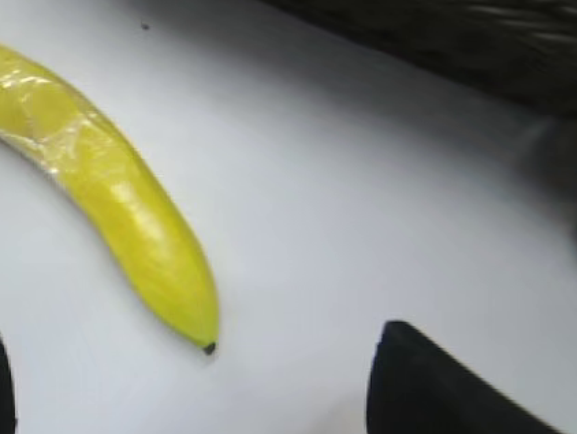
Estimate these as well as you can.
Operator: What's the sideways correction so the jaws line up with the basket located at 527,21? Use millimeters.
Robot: 101 millimetres right.
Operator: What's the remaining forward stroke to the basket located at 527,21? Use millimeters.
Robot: 107 millimetres.
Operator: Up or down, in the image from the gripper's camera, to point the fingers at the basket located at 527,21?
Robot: Up.
